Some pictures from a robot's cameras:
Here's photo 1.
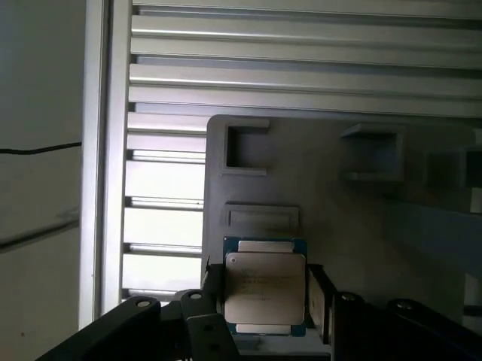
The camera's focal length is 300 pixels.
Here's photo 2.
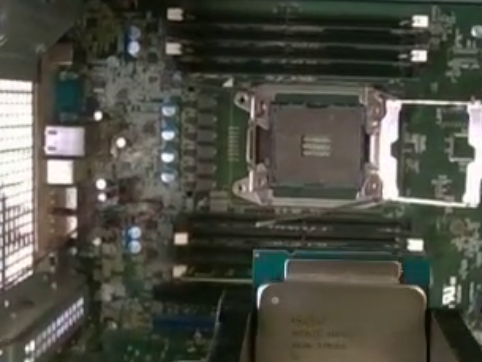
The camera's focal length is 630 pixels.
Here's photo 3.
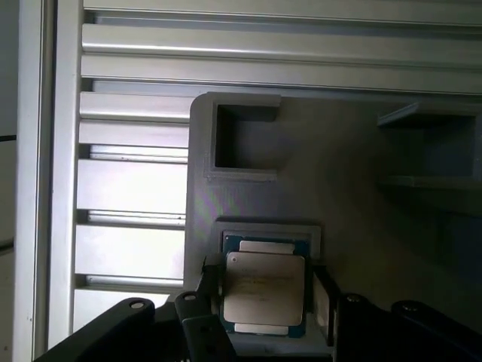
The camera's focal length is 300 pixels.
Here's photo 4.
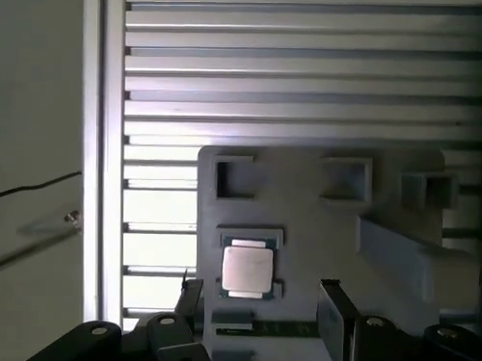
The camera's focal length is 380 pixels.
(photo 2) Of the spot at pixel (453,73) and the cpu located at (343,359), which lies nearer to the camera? the cpu located at (343,359)
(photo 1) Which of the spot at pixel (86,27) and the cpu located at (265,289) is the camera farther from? the spot at pixel (86,27)
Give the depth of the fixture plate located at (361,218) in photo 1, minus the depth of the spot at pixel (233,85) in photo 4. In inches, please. -3.8 inches
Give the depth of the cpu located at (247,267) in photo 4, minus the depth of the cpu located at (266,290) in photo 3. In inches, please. 6.6 inches
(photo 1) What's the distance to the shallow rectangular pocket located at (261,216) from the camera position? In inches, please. approx. 9.2 inches
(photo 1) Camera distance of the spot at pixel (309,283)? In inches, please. approx. 6.0 inches
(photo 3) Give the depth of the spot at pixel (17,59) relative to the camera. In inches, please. approx. 7.2 inches
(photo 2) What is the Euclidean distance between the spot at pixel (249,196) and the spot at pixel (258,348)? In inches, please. approx. 9.4 inches
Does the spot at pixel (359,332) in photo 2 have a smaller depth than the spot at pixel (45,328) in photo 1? yes
